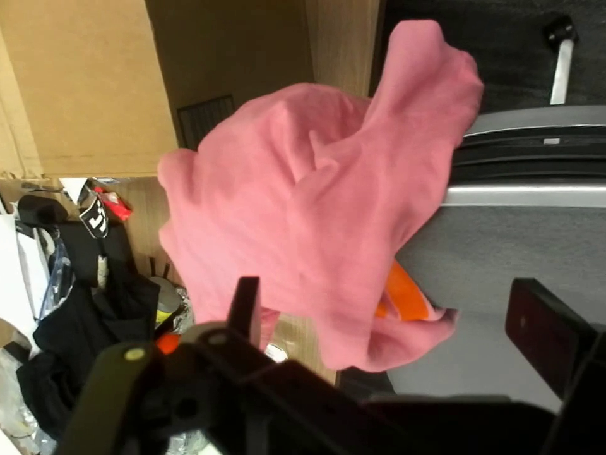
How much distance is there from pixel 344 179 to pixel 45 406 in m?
0.797

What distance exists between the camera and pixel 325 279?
0.182 meters

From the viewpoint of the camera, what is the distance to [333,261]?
181 millimetres

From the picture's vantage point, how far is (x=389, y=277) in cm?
20.2

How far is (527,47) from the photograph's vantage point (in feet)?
3.495

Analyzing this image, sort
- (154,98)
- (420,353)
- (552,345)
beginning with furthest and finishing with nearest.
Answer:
(154,98) → (420,353) → (552,345)

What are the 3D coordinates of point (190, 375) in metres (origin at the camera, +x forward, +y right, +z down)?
(0.109, -0.027, 0.035)

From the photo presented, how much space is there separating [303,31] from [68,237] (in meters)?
0.583

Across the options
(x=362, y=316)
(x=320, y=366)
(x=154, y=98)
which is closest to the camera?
(x=362, y=316)

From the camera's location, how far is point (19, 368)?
922 mm

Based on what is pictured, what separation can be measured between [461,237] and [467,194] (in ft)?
0.061

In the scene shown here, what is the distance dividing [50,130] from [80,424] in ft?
1.181

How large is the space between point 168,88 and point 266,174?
14.5 centimetres

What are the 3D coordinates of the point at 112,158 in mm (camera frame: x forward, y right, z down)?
(365, -151, -55)

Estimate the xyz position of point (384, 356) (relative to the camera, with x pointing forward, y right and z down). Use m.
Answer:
(0.218, 0.039, 0.061)

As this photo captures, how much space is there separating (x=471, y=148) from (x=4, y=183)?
0.945m

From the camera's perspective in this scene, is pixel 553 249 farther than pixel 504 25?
No

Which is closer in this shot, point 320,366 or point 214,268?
point 214,268

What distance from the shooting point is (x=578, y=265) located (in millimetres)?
175

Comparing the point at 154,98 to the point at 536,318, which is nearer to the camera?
the point at 536,318

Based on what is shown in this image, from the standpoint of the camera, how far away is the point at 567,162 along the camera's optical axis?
0.168m

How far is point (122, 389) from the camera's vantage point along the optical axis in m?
0.094

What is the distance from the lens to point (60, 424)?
2.460 feet
